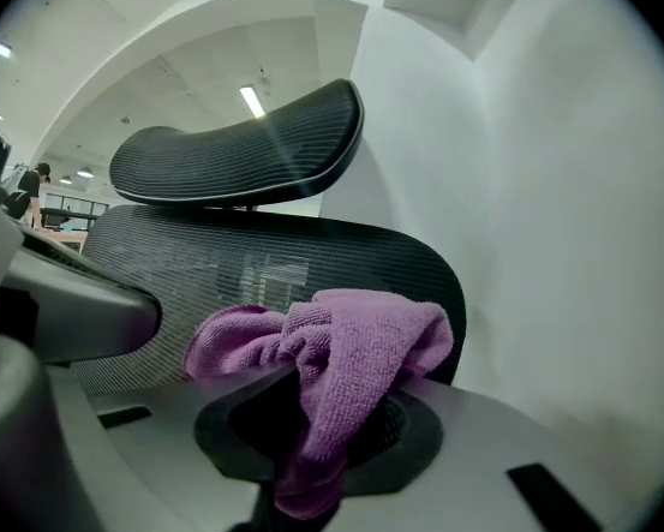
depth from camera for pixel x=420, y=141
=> About 17.1 centimeters.
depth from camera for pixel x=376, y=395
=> About 6.2 centimeters.
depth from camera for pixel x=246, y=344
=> About 9.9 centimeters.
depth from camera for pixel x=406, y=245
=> About 13.5 centimeters.
